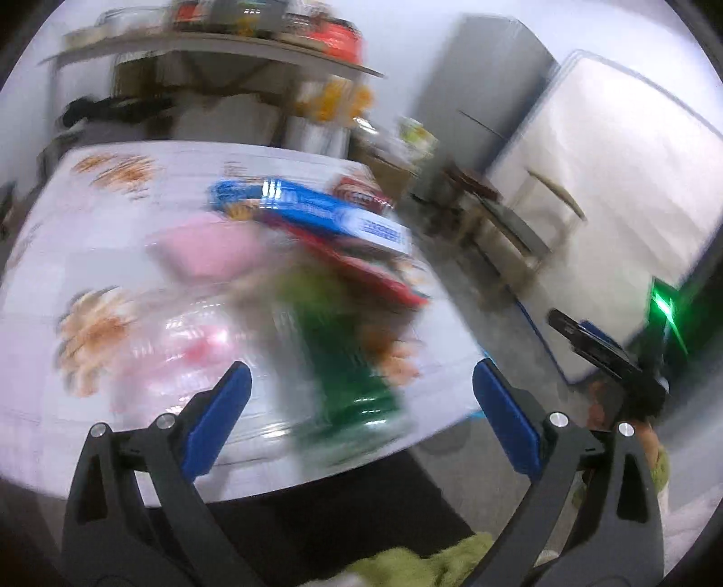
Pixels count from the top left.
Question: Length of the straight line joining point (140,240) and point (179,119)?
A. 51.5 centimetres
B. 302.5 centimetres
C. 167.6 centimetres
D. 92.9 centimetres
Answer: D

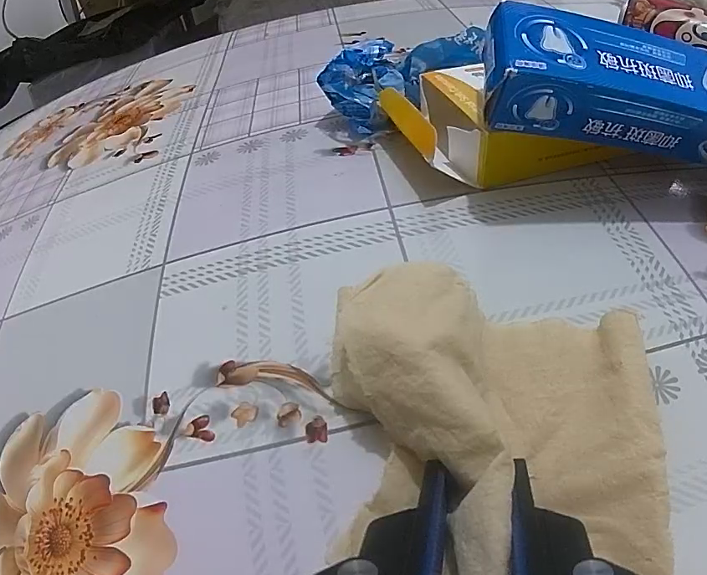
Question: Length of the straight line joining point (328,445) and point (648,271)?
A. 12.7 centimetres
B. 21.4 centimetres
Answer: A

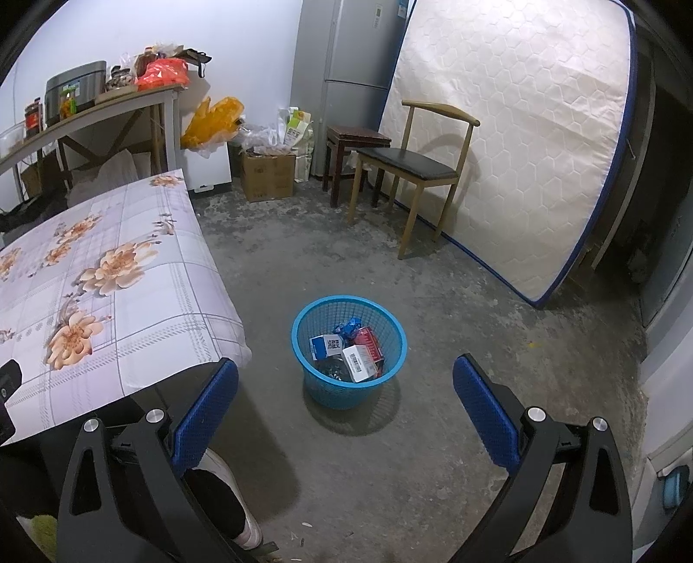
Question: Length of the straight line joining point (300,273) and point (395,129)?
A. 74.7 centimetres
B. 119.8 centimetres
Answer: B

